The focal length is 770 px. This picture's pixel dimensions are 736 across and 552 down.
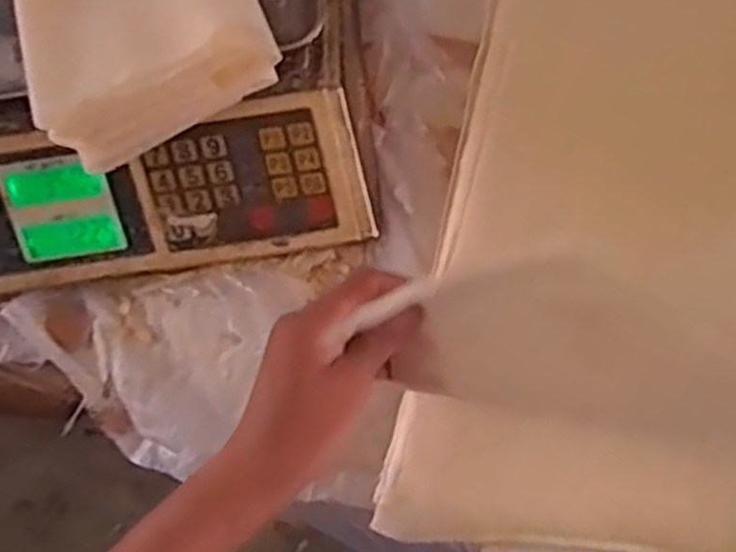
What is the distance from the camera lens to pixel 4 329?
0.58 meters

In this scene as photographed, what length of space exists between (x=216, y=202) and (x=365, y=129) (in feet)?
0.33

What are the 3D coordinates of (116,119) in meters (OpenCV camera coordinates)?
(-0.123, -0.083, 0.432)

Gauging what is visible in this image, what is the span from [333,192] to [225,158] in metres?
0.07

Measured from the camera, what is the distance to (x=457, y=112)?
20.29 inches

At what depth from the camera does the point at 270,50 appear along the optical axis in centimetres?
42.0

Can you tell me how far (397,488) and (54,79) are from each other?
28.0 cm

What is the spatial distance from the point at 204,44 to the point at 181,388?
0.22 meters

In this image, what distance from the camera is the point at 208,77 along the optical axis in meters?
0.42

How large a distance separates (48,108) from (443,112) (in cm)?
22.7

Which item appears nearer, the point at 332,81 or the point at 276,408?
the point at 276,408

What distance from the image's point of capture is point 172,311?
0.55m

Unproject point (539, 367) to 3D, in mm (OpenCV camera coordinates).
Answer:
(94, 49, 414)

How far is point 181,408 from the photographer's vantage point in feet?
1.72

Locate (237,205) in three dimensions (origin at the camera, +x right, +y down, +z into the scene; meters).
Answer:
(-0.074, -0.046, 0.503)

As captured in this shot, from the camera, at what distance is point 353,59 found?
490mm

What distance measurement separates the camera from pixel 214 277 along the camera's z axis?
533mm

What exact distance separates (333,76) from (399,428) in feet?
0.70

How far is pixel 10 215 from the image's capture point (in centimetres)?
54.0
